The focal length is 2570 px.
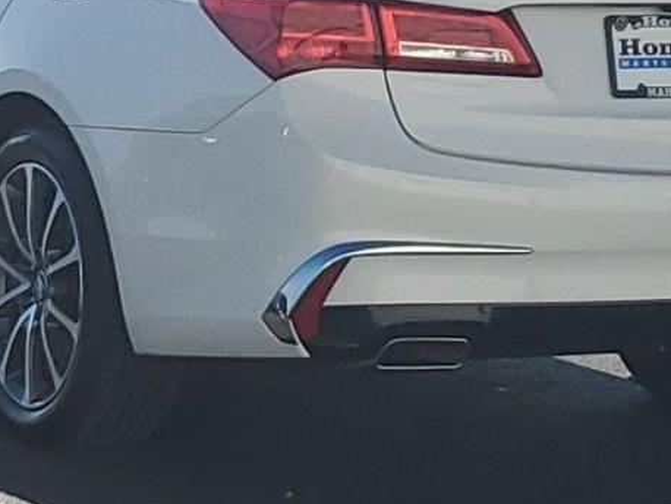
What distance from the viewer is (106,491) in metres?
5.60

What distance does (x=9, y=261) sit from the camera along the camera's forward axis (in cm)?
594

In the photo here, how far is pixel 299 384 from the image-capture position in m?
6.77

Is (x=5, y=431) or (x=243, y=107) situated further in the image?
(x=5, y=431)

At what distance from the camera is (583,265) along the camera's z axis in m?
5.15

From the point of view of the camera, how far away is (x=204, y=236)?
5252 mm

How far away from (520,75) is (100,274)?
107 centimetres

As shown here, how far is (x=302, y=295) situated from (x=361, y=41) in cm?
51

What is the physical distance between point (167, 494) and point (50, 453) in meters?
0.42

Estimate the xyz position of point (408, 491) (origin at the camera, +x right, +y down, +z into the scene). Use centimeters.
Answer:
(16, 52, 566)

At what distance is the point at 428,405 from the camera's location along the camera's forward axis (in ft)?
21.5

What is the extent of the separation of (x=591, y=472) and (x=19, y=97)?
1.56 metres

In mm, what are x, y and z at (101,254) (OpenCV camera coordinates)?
(-505, 5, 5556)

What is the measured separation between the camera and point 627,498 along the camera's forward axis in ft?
18.6

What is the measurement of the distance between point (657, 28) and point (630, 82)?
0.14 m

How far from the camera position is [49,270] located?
5.79 m

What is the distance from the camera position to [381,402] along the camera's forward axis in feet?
21.6

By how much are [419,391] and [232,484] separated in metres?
1.12

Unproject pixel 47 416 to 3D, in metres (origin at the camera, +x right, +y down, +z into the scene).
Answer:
(-0.65, 0.37, 5.81)
